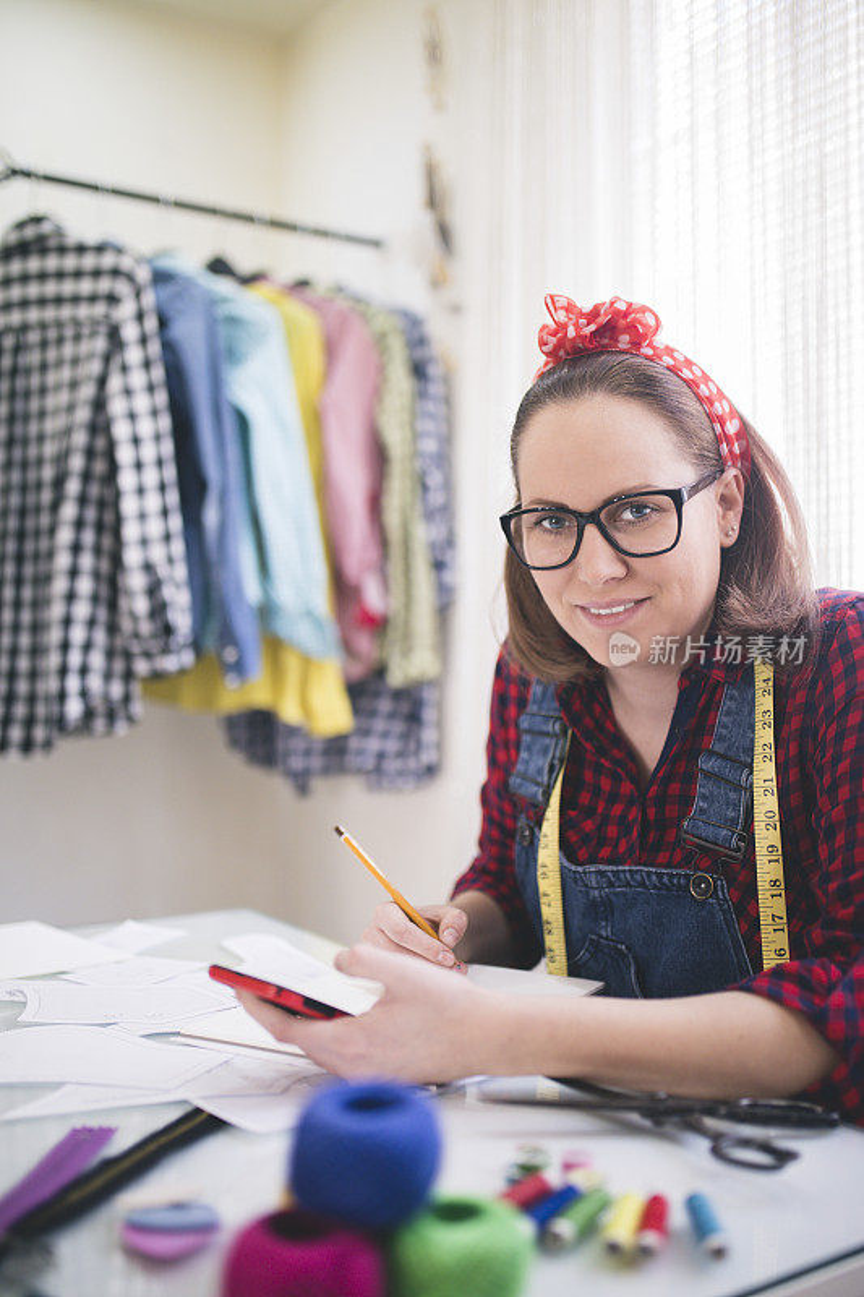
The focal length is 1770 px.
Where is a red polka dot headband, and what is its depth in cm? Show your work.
Pixel: (639, 341)
Edge pixels: (547, 297), (749, 446)
Size in the image = sqrt((749 - 547)^2 + (446 - 297)^2) = 251 px
Actual size ≈ 19.6 cm
Distance = focal length * actual size / size in the image = 1770 * 19.6 / 251 = 138.2 cm
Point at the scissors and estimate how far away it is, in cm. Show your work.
Pixel: (705, 1116)
Edge pixels: (521, 1100), (832, 1129)
Size in the image = sqrt((832 - 521)^2 + (1129 - 1100)^2) = 312 px
Actual size ≈ 18.4 cm
Distance = focal length * actual size / size in the image = 1770 * 18.4 / 312 = 104.4 cm
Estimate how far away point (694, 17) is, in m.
1.783
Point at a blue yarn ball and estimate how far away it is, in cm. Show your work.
Pixel: (365, 1153)
Edge pixels: (297, 1198), (433, 1108)
Size in the image = sqrt((433 - 297)^2 + (1198 - 1108)^2) = 163 px
Actual size ≈ 8.0 cm
Distance = focal length * actual size / size in the image = 1770 * 8.0 / 163 = 86.9 cm
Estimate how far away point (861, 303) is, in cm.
158.8
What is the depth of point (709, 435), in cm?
134.9
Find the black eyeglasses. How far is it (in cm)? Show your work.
Pixel: (611, 522)
Edge pixels: (508, 543), (722, 475)
Size in the image = sqrt((722 - 508)^2 + (543 - 475)^2) = 225 px
Actual size ≈ 16.6 cm
Distance = focal length * actual size / size in the image = 1770 * 16.6 / 225 = 130.6 cm
